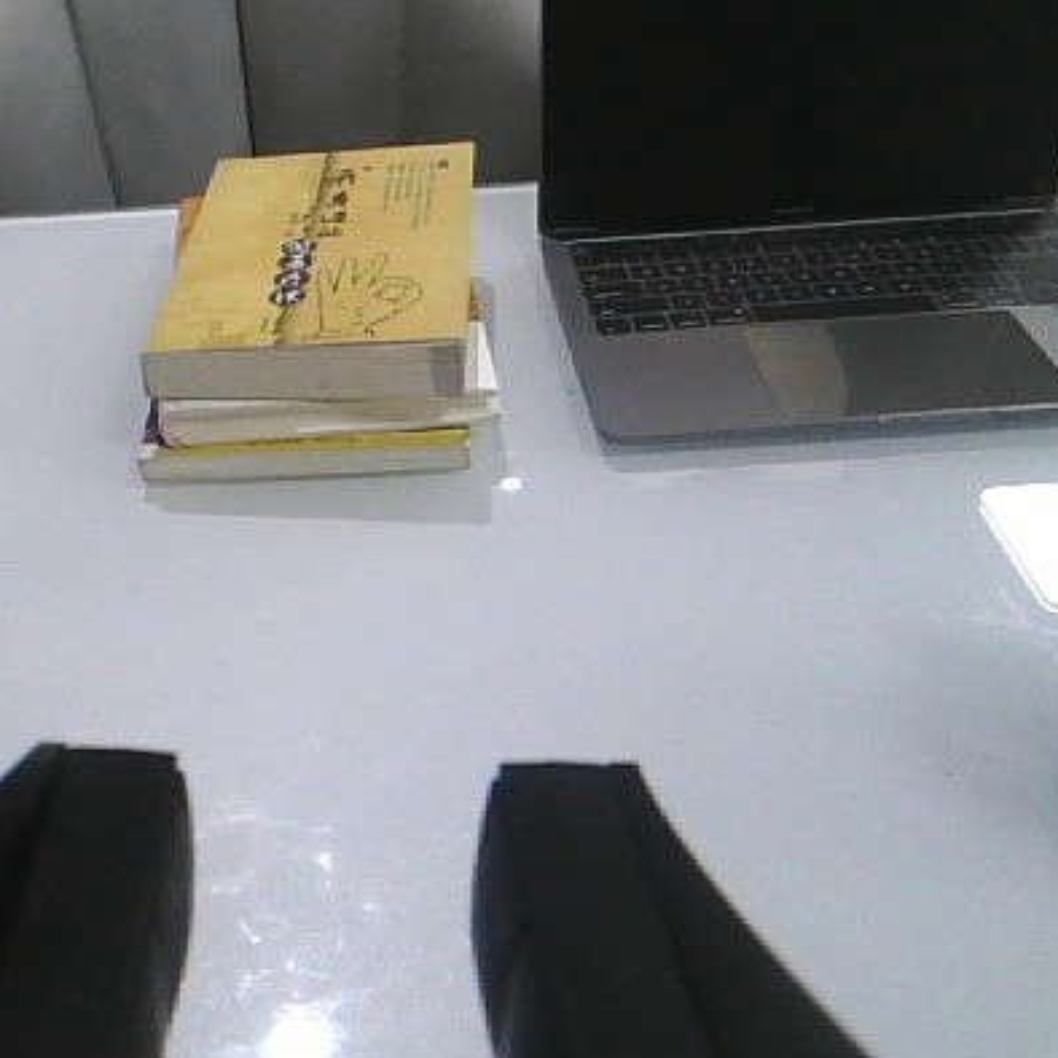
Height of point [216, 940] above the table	0.000 meters.
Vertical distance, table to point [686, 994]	0.283 meters.
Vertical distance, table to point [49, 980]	0.286 meters.
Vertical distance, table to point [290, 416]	0.029 meters.
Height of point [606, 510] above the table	0.000 meters.
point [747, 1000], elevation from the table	0.283 meters.
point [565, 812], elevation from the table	0.275 meters.
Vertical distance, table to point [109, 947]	0.284 meters.
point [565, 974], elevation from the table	0.283 meters.
